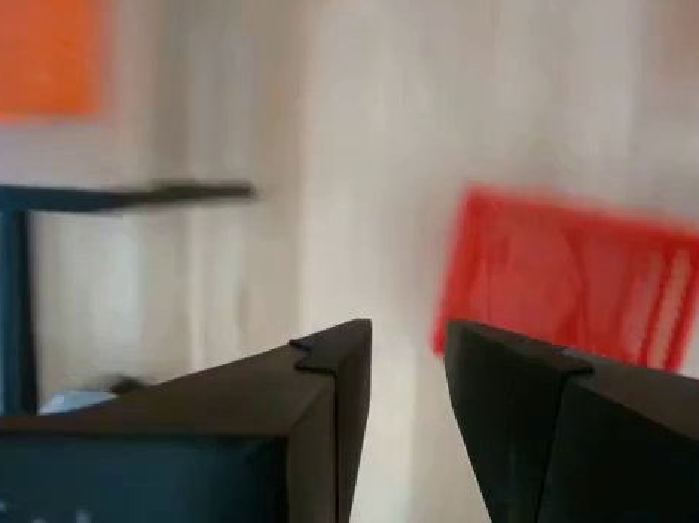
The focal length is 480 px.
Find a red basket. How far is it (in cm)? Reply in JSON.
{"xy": [580, 277], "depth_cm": 34.4}
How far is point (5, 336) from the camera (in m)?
0.396
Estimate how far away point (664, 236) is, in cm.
33.2
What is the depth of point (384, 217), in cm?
35.9
